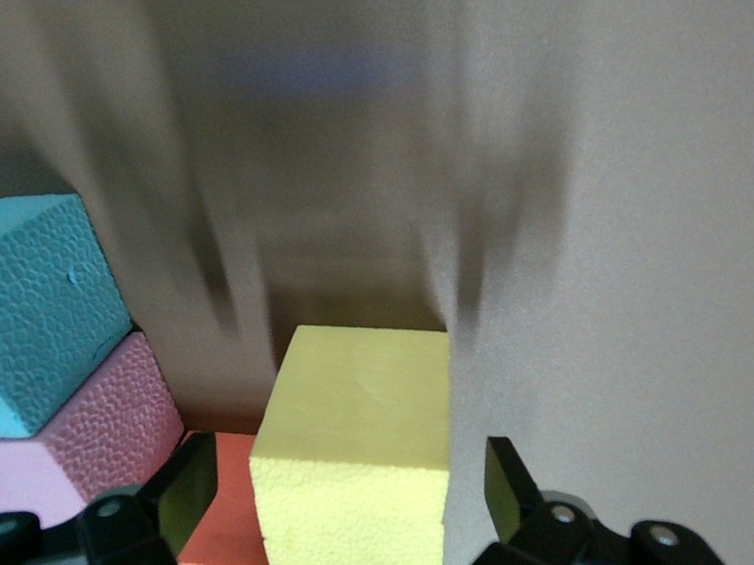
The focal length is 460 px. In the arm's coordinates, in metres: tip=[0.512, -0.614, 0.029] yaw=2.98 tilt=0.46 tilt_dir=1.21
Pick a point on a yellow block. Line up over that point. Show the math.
Yellow block: pixel (351, 450)
Where the gripper would land: (352, 460)
Error right in the image: about 0.005 m
Error up in the image: about 0.033 m
Image right, in the arm's axes = (cos(yaw), sin(yaw)) = (cos(2.98), sin(2.98)) = (-0.987, 0.161)
Image up, in the arm's axes = (-sin(yaw), cos(yaw)) = (-0.161, -0.987)
Move = error right * image right + error up * image up = 0.005 * (-0.987, 0.161) + 0.033 * (-0.161, -0.987) = (-0.010, -0.032) m
Target = tip + move = (0.512, -0.614) + (-0.010, -0.032) = (0.502, -0.646) m
Length of the move = sqrt((-0.010)^2 + (-0.032)^2) = 0.034 m
Already lined up (within 0.02 m)? 0.034 >= 0.02, so no
